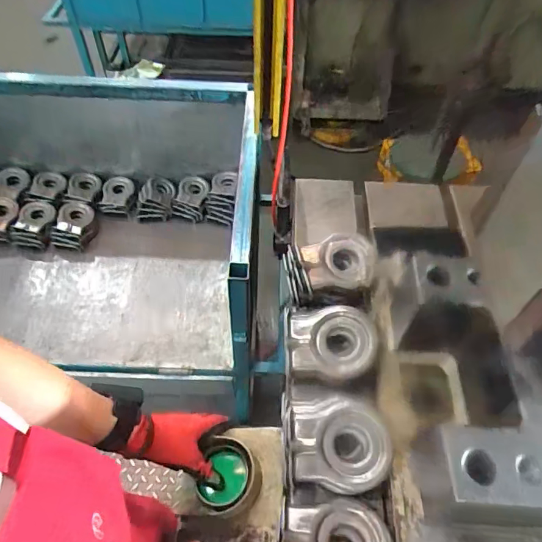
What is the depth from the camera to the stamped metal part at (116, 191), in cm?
129.6
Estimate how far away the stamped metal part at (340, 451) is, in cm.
54.1
